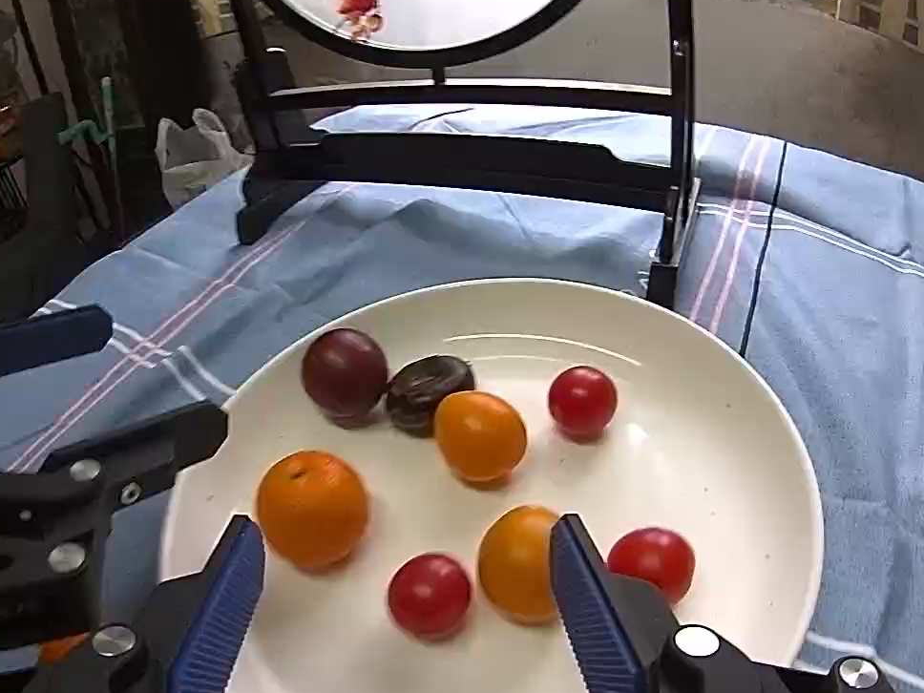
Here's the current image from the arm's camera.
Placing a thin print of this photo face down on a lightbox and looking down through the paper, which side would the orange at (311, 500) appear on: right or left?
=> right
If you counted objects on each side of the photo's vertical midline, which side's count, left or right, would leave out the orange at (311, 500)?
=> right
